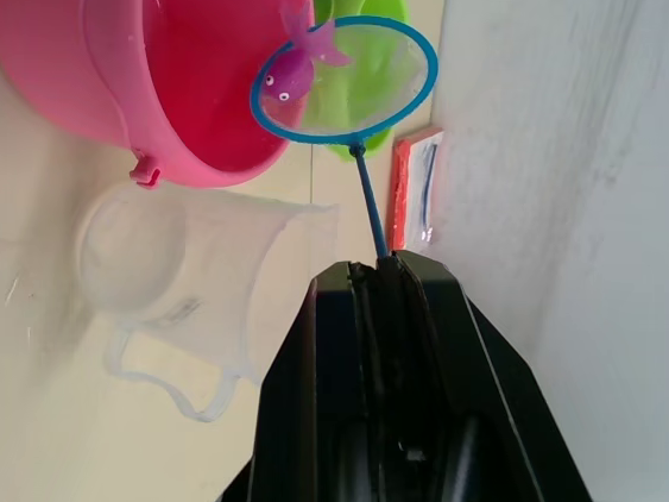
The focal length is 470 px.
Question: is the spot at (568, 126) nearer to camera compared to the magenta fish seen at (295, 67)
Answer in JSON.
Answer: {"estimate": false}

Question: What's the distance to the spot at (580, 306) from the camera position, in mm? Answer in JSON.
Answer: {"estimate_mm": 786}

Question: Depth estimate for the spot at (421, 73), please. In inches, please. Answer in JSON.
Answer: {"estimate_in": 7.4}

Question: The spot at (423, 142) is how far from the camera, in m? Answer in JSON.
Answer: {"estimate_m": 0.680}

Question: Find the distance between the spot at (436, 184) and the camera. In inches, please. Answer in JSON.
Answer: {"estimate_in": 32.1}

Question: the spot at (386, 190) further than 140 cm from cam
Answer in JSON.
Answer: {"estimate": false}

